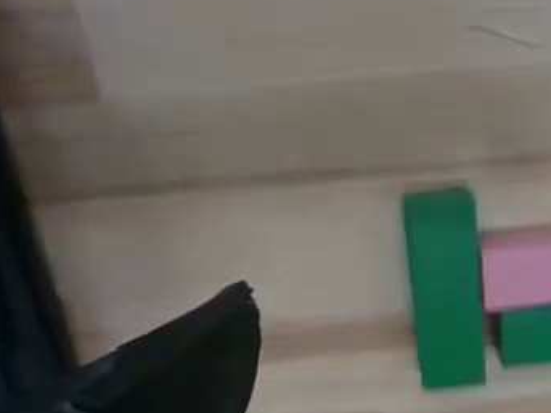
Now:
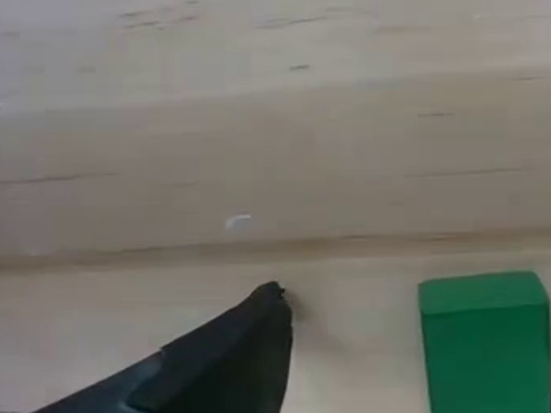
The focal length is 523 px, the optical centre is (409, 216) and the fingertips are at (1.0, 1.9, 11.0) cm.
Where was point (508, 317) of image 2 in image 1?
[453, 217]
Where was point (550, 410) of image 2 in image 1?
[478, 263]
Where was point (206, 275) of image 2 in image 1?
[275, 194]
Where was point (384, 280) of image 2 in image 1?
[380, 194]
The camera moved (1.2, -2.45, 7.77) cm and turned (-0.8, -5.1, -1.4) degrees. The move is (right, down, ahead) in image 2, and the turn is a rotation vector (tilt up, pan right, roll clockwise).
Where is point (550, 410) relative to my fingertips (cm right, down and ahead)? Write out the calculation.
Same point in image 1: (478, 263)
Lens distortion: small
Without the rotation = (478, 263) rotated by (0.8, 5.1, 1.4) degrees = (525, 259)
Parallax in y = 259 - 410 = -151 px
Pixels from centre = 259 - 216 = 43 px
Depth = (focal length · move down - pixels from centre · move ahead) / parallax = (523 · (-2.45) - 43 · 7.77) / (-151) = (-1281.35 - 334.11) / (-151) = -1615.46 / (-151) = 10.7 cm
Right of the camera = (x - centre x) · depth / focal length = (550 - 409) · 10.7 / 523 = 2.9 cm
Down from the camera = (y - centre y) · depth / focal length = (410 - 216) · 10.7 / 523 = 4.0 cm
Offset = (right, down, depth) - fingertips = (2.9, 4.0, 10.7) - (1.0, 1.9, 11.0) = (1.9, 2.1, -0.3) cm
Between the fingers? no
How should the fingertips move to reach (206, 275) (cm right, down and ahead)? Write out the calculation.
Same point in image 1: (275, 194)
Lens distortion: small
Without the rotation = (275, 194) rotated by (0.8, 5.1, 1.4) degrees = (324, 185)
Parallax in x = 324 - 206 = 118 px
Pixels from centre = 324 - 409 = -85 px
Depth = (focal length · move right - pixels from centre · move ahead) / parallax = (523 · 1.2 - (-85) · 7.77) / 118 = (627.6 - (-660.45)) / 118 = 1288.05 / 118 = 10.9 cm
Right of the camera = (x - centre x) · depth / focal length = (206 - 409) · 10.9 / 523 = -4.2 cm
Down from the camera = (y - centre y) · depth / focal length = (275 - 216) · 10.9 / 523 = 1.2 cm
Offset = (right, down, depth) - fingertips = (-4.2, 1.2, 10.9) - (1.0, 1.9, 11.0) = (-5.2, -0.7, -0.1) cm
Between the fingers? no
